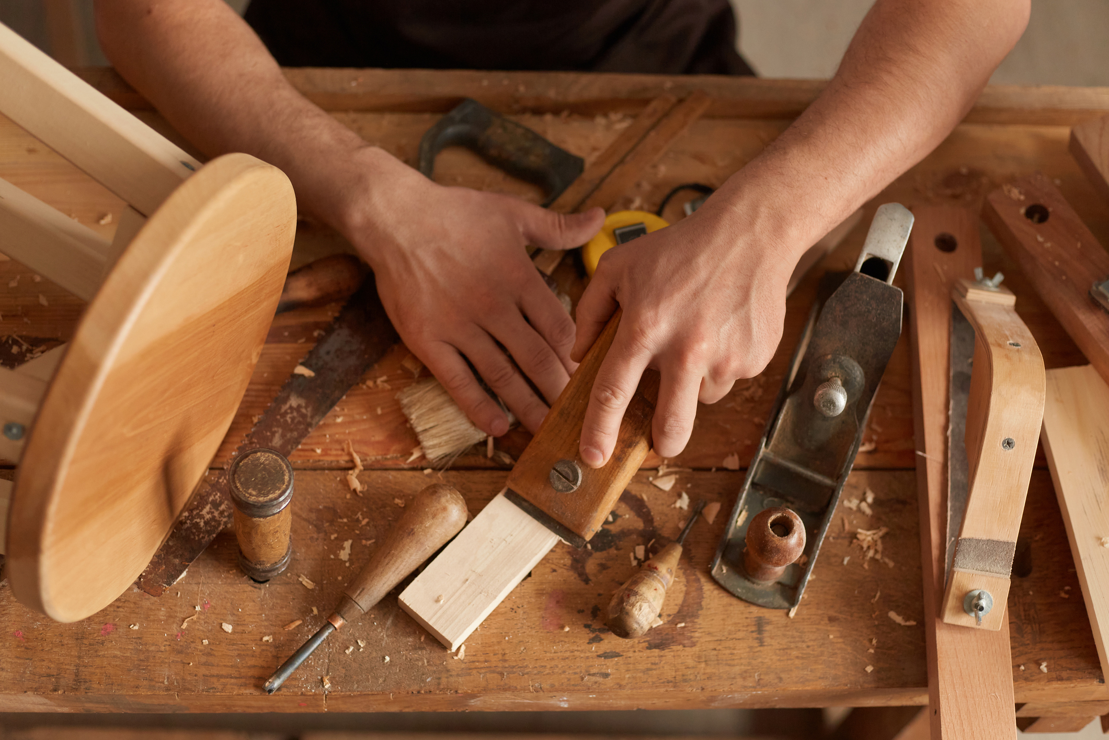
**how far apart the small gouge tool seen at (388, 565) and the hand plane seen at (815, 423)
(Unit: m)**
0.268 metres.

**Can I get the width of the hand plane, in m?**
0.058 metres.

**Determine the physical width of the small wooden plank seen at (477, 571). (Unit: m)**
0.044 metres.

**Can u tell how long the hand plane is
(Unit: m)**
0.256 metres.

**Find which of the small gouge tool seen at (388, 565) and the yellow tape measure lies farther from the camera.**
The yellow tape measure.

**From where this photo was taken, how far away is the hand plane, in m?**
0.633 metres.

